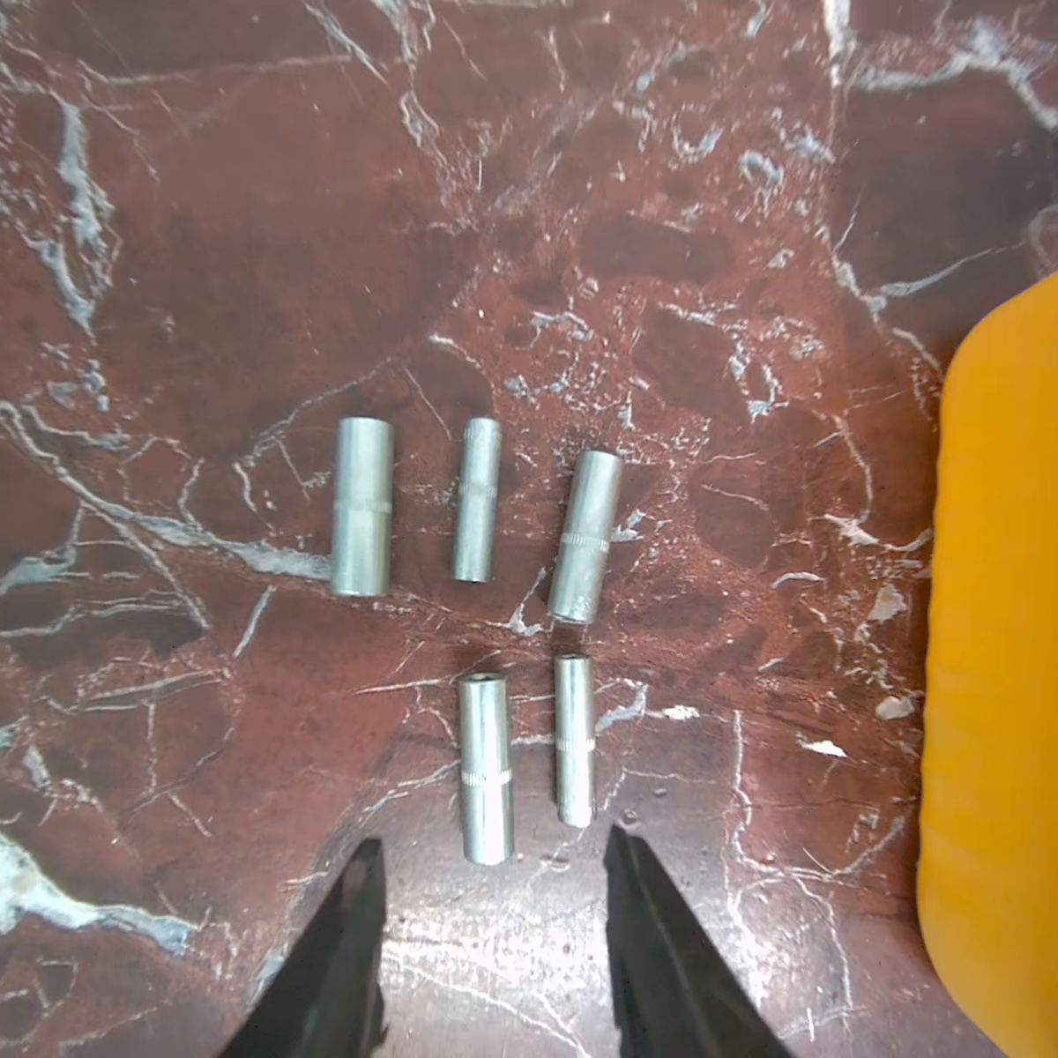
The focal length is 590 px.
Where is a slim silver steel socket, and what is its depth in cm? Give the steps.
Location: (480, 465)
Edge pixels: (470, 581), (483, 418)
Span in pixels = sqrt((483 - 470)**2 + (581 - 418)**2) = 164 px
Real span ~ 4.6 cm
Distance = focal length * real span / span in pixels = 590 * 4.6 / 164 = 16.5 cm
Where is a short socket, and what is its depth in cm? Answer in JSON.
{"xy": [574, 597], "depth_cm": 17.5}
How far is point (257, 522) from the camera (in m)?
0.180
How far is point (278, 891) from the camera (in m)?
0.173
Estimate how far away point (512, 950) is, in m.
0.178
